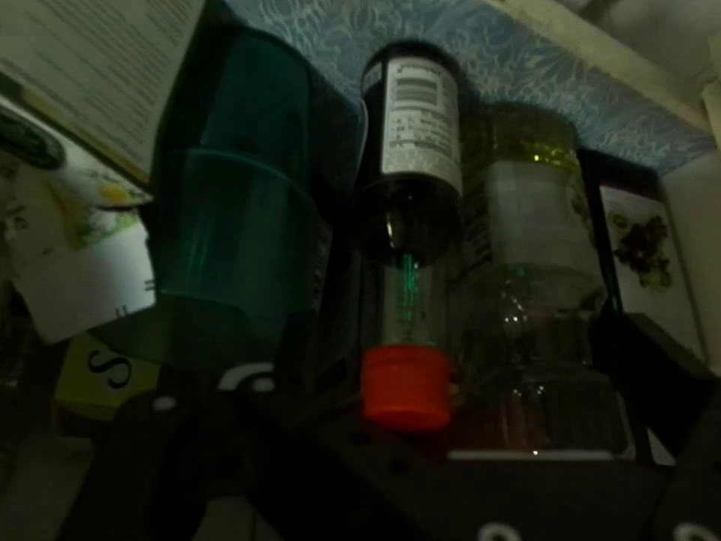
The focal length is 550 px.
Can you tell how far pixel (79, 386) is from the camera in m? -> About 0.286 metres
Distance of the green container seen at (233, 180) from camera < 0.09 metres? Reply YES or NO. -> NO
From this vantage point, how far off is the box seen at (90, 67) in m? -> About 0.180 metres
